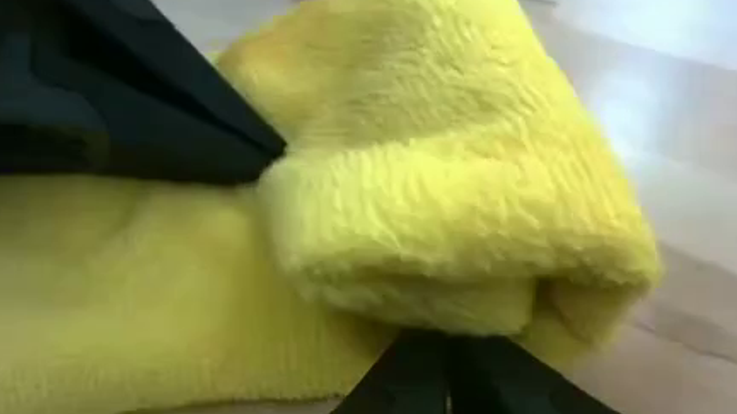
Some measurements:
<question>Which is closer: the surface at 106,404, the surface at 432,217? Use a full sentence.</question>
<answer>Looking at the surface at 106,404 and the surface at 432,217, what sits nearer the lens is the surface at 432,217.</answer>
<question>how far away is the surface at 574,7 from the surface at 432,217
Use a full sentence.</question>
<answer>As the crow flies, the surface at 432,217 to the surface at 574,7 is 0.128 m.</answer>
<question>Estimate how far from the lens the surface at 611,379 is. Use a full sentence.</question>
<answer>The surface at 611,379 is at a depth of 0.103 m.</answer>
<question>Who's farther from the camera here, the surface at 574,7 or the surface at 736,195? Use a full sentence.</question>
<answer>Of the pair the surface at 574,7 and the surface at 736,195, the one farther out is the surface at 574,7.</answer>
